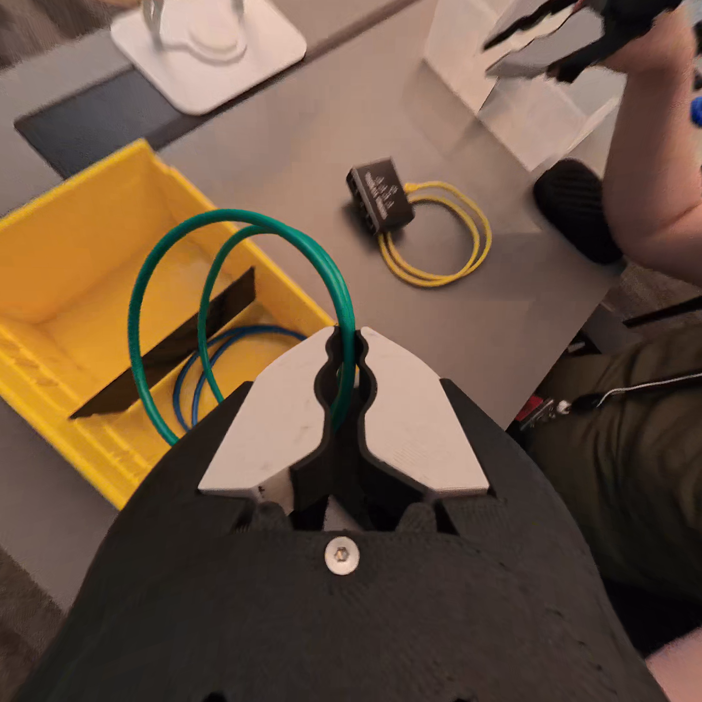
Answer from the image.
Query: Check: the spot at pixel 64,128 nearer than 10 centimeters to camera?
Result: no
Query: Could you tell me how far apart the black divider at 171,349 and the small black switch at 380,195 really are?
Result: 30.5 centimeters
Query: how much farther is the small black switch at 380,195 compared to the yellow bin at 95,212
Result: 10.4 centimeters
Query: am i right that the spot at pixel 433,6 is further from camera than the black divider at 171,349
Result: yes
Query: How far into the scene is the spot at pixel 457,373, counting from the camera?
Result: 39.9 centimeters
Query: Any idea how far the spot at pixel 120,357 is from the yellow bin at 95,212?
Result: 14.4 centimeters
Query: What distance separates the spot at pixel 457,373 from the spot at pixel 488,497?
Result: 35.6 centimeters
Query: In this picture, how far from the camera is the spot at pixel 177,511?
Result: 6.0 centimeters
